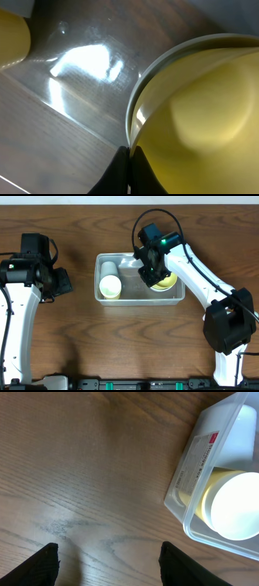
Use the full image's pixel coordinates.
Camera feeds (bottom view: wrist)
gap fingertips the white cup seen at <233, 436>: 22 centimeters
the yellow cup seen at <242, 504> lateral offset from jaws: 15 centimeters right
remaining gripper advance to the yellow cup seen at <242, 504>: 9 centimeters
